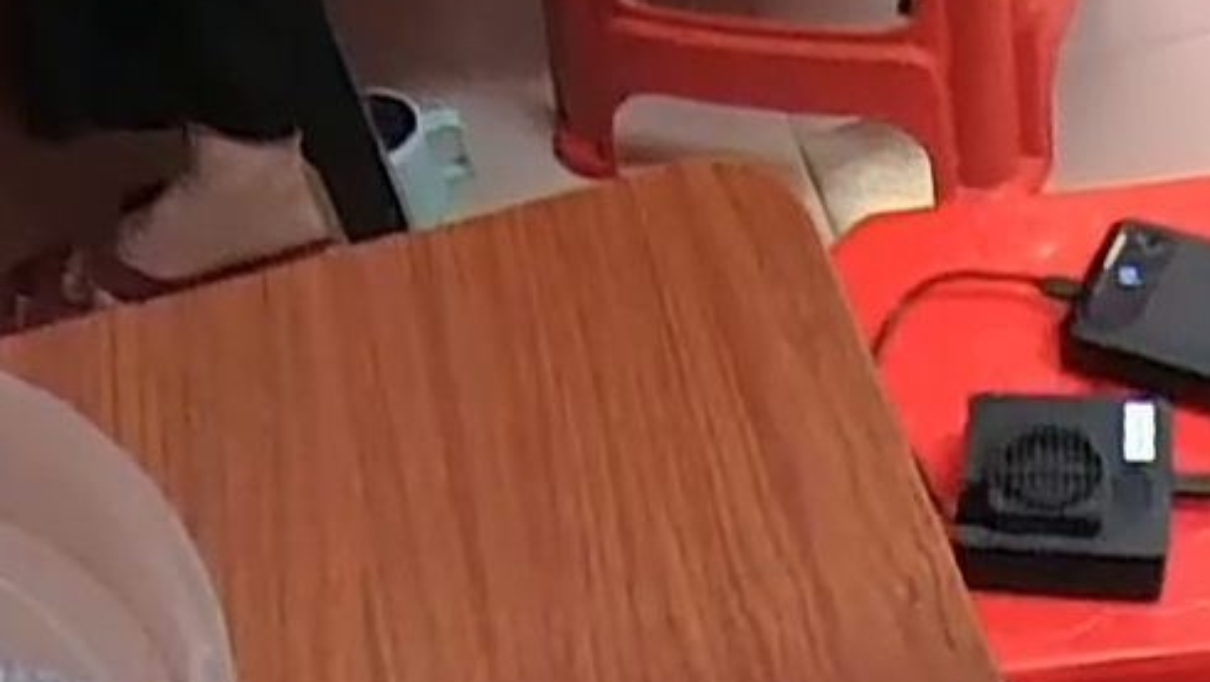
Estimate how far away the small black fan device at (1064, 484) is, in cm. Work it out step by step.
Opposite edges: (955, 496), (1173, 496)
Physical size ≈ 8.0 cm
Size in pixels = 1173 - 955 = 218 px
Focal length ≈ 1710 px
Depth = focal length × physical size / size in pixels = 1710 × 8.0 / 218 = 62.8 cm
